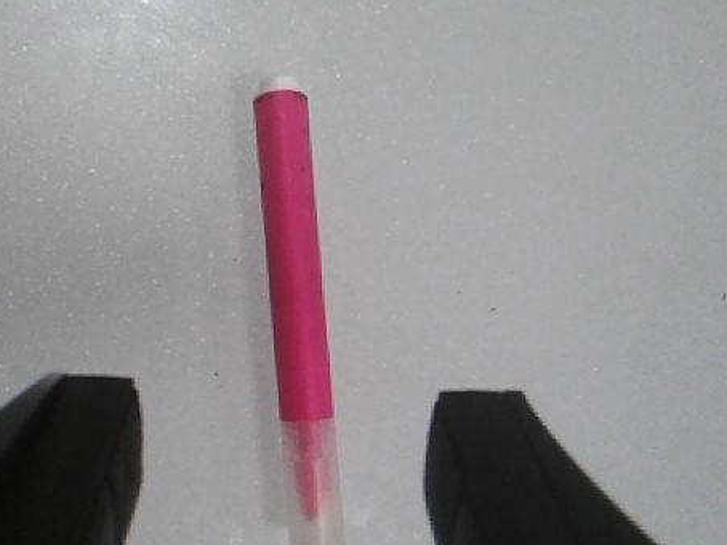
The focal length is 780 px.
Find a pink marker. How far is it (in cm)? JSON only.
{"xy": [281, 104], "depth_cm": 22.1}
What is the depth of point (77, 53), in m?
0.232
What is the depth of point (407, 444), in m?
0.229
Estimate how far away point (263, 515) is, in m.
0.223
